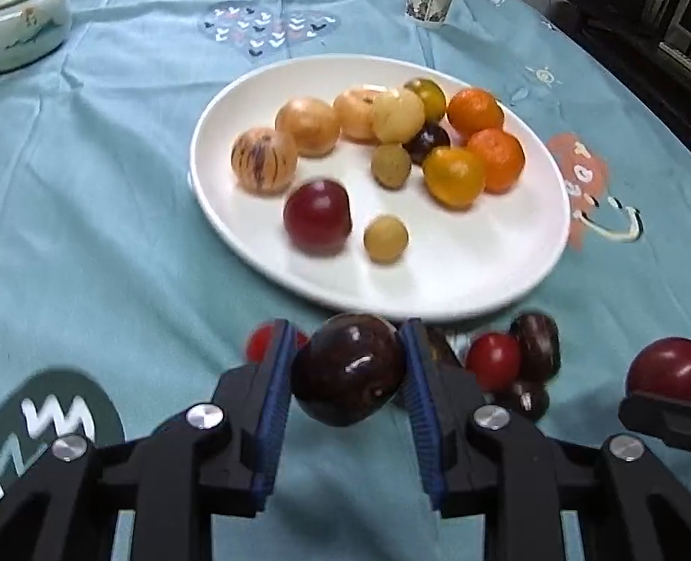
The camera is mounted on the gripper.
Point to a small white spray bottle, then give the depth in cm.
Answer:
small white spray bottle not visible
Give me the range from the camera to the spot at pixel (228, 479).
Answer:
7.2cm
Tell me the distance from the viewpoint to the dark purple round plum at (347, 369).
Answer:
10.8cm
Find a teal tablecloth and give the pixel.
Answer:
(49, 205)
